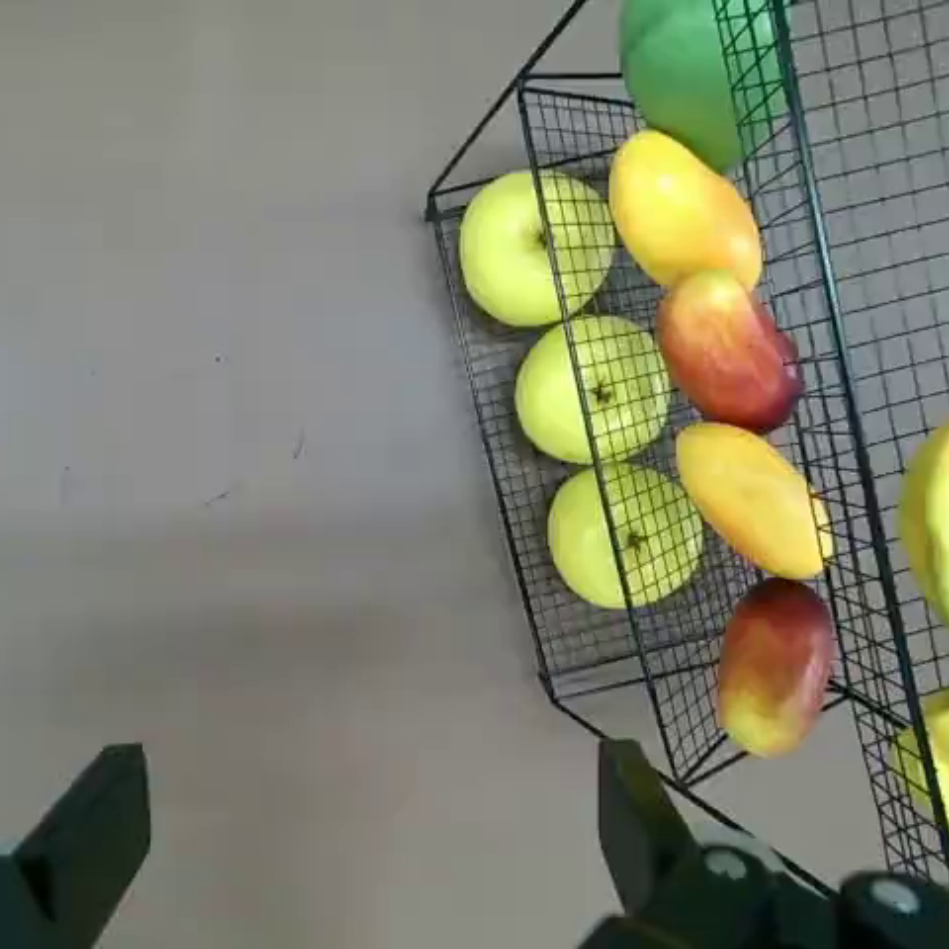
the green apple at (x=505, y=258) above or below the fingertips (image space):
above
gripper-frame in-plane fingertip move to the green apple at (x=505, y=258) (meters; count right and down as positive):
[0.06, -0.16]
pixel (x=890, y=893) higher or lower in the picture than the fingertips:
lower
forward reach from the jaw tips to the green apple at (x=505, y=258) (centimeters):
40
